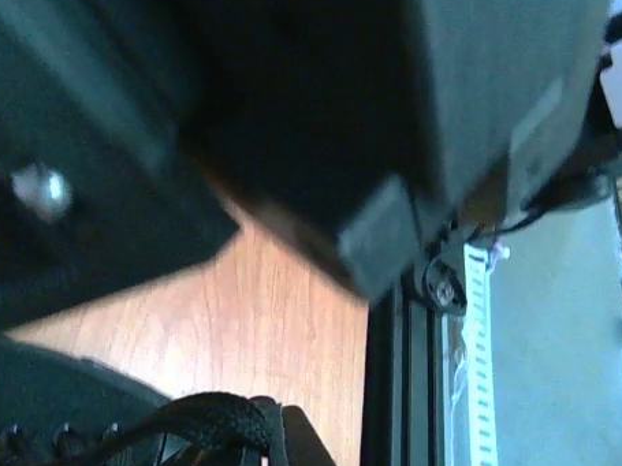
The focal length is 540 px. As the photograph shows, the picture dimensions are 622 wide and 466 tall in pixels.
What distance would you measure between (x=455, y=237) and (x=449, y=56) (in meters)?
0.427

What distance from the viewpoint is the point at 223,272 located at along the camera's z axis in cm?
27.4

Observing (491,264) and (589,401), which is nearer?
(491,264)

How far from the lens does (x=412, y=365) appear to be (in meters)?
0.369

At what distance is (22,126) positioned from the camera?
1.59 inches

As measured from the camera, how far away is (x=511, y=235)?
546 millimetres

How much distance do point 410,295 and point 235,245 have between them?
6.23 inches

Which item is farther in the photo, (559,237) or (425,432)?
(559,237)

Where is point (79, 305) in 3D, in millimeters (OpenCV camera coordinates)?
(-27, 9, 61)

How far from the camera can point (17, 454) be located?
0.147 meters

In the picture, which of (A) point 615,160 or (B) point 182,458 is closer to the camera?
(B) point 182,458

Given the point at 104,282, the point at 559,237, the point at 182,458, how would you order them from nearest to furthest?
the point at 104,282 < the point at 182,458 < the point at 559,237

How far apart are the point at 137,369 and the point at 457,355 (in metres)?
0.262

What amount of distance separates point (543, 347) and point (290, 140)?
1.774 ft

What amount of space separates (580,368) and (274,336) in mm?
428

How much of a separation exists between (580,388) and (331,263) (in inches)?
23.66

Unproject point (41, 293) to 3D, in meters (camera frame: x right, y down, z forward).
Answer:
(-0.030, 0.007, 0.056)

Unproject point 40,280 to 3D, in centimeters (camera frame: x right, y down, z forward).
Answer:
(-2.9, 0.5, 5.5)

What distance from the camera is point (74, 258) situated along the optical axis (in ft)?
0.182

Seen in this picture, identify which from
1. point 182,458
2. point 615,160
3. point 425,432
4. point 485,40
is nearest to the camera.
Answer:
point 485,40

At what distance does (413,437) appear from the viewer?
34.8 cm

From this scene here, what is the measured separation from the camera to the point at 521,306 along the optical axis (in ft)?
1.700

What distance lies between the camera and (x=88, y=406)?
6.78 inches
